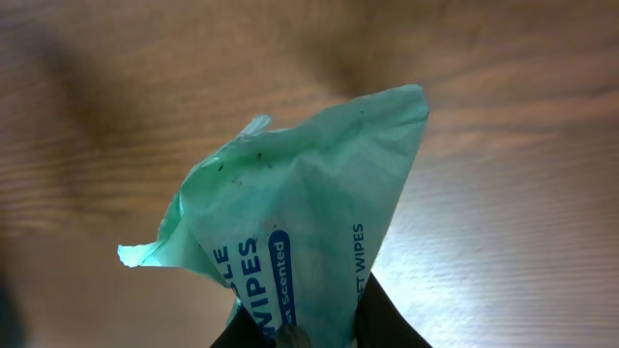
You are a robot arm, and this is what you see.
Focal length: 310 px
**Question:** Is the surface at 118,197 more than 700 millimetres from where the picture was taken?
**Answer:** No.

**Question:** Find the depth of the surface at 98,270. No need to be exact. Say it as you would aloud.
**Answer:** Three hundred thirty-four millimetres.

**Question:** Tell me the distance between the camera and the surface at 279,166. No need to be exact. Say it as you would aloud.
**Answer:** Seventy-two millimetres.

**Question:** what depth is the surface at 559,330 at
No need to be exact. Say it as you would aloud.
**Answer:** Two hundred eighteen millimetres.

